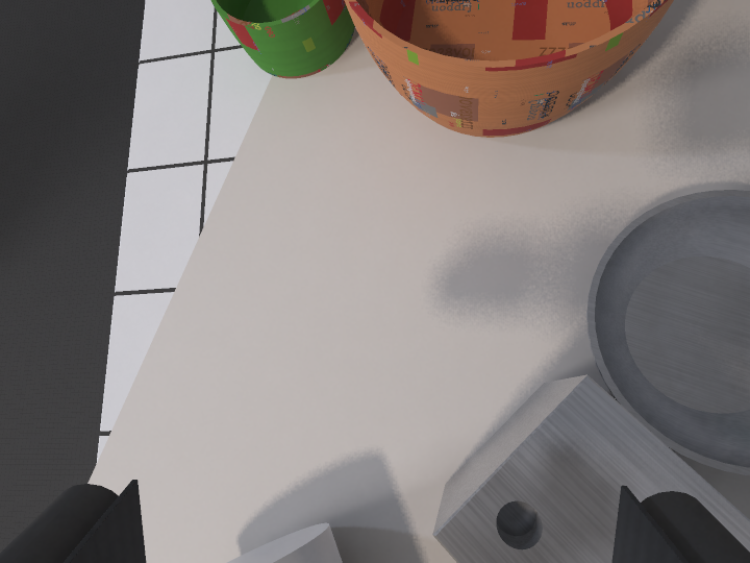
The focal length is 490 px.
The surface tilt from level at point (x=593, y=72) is 85 degrees.
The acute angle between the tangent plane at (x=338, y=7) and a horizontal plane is 89 degrees.
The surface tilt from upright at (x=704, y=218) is 37 degrees.
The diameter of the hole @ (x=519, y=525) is 0.01 m.
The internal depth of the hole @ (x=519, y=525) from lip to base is 0.01 m.
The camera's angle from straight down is 17 degrees.
